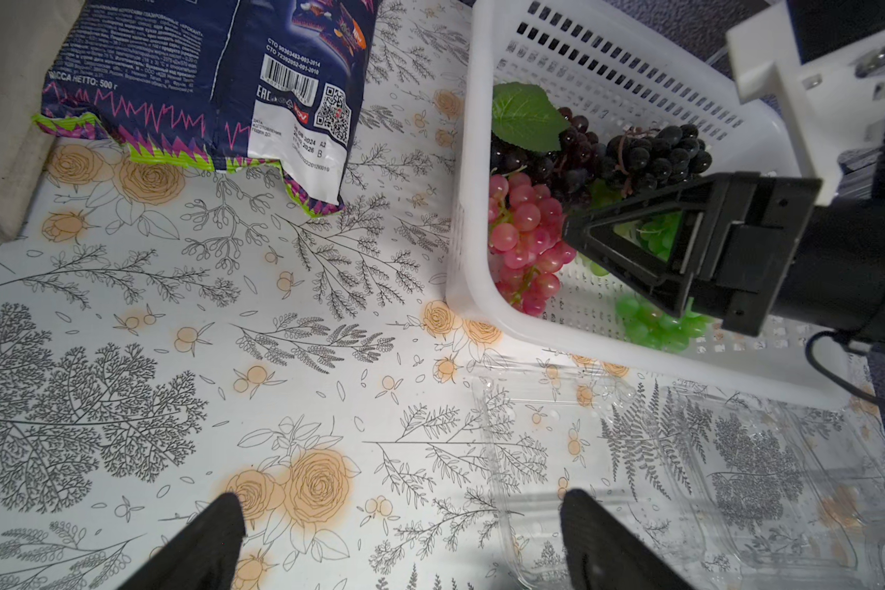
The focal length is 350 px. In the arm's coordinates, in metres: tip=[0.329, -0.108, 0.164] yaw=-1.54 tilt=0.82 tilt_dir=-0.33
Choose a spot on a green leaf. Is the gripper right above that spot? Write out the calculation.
Green leaf: at (528, 121)
Going straight down, the gripper lands at: (315, 454)
Error right in the picture ≈ 0.142 m
Error up in the picture ≈ 0.232 m
Picture right, in the arm's axes = (cos(yaw), sin(yaw)) = (cos(-1.54), sin(-1.54)) = (0.031, -1.000)
Picture up, in the arm's axes = (-sin(yaw), cos(yaw)) = (1.000, 0.031)
Move = error right * picture right + error up * picture up = 0.142 * (0.031, -1.000) + 0.232 * (1.000, 0.031) = (0.236, -0.135) m
Goal = tip + move = (0.329, -0.108) + (0.236, -0.135) = (0.565, -0.243) m
Length of the move = sqrt(0.236^2 + (-0.135)^2) = 0.272 m
Lined up (within 0.02 m)? 0.272 >= 0.02, so no
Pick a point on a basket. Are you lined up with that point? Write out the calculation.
Basket: at (607, 67)
Going straight down, the gripper lands at: (315, 454)
Error right in the picture ≈ 0.218 m
Error up in the picture ≈ 0.293 m
Picture right, in the arm's axes = (cos(yaw), sin(yaw)) = (cos(-1.54), sin(-1.54)) = (0.031, -1.000)
Picture up, in the arm's axes = (-sin(yaw), cos(yaw)) = (1.000, 0.031)
Move = error right * picture right + error up * picture up = 0.218 * (0.031, -1.000) + 0.293 * (1.000, 0.031) = (0.300, -0.209) m
Goal = tip + move = (0.329, -0.108) + (0.300, -0.209) = (0.629, -0.317) m
Length of the move = sqrt(0.300^2 + (-0.209)^2) = 0.366 m
Lined up (within 0.02 m)? 0.366 >= 0.02, so no
